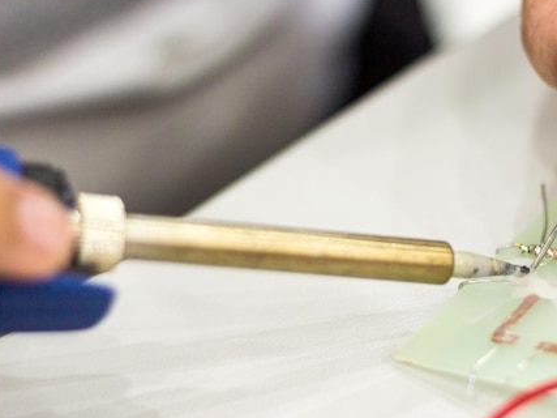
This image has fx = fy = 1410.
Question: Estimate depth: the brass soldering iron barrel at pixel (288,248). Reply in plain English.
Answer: Roughly 280 mm.

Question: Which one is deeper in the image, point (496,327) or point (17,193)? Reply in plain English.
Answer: My answer is point (496,327).

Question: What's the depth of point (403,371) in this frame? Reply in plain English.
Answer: It's roughly 310 mm from the lens.

